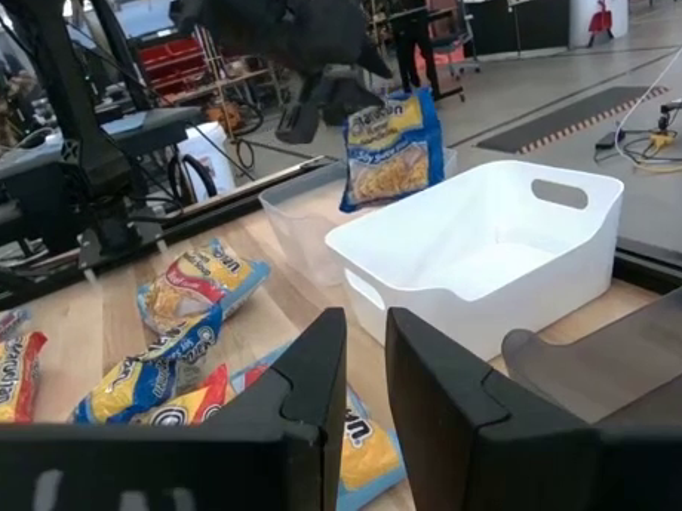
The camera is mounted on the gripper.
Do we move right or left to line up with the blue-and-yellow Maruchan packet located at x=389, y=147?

right

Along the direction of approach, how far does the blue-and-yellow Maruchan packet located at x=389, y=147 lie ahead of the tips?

about 0.444 meters

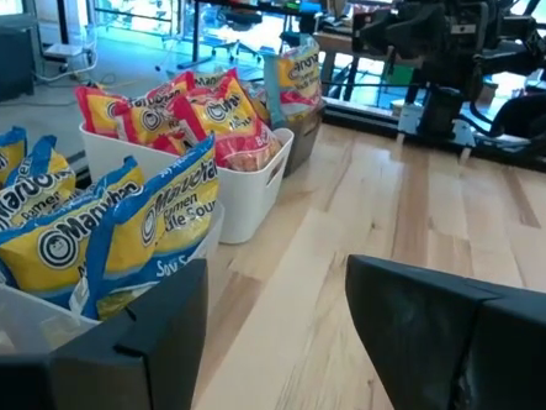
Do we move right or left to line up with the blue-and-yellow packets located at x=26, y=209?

left

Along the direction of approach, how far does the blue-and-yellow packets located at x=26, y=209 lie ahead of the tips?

about 0.138 meters

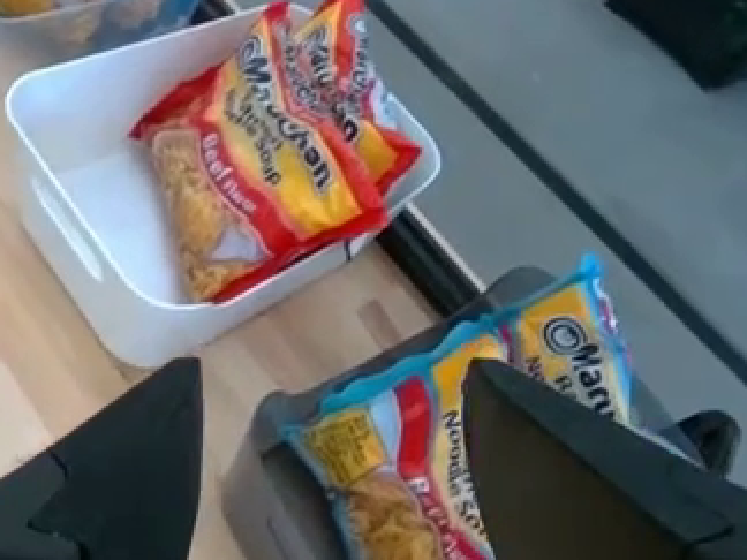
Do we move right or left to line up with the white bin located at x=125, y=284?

left

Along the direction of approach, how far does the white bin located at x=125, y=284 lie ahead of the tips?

about 0.195 meters

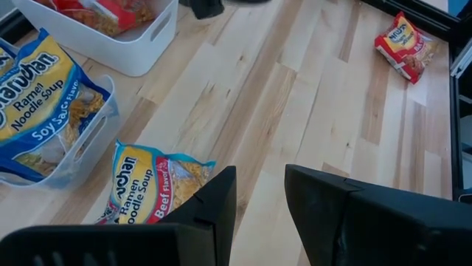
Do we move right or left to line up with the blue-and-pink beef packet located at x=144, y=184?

left

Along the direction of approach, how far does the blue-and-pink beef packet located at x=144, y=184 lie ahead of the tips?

about 0.129 meters

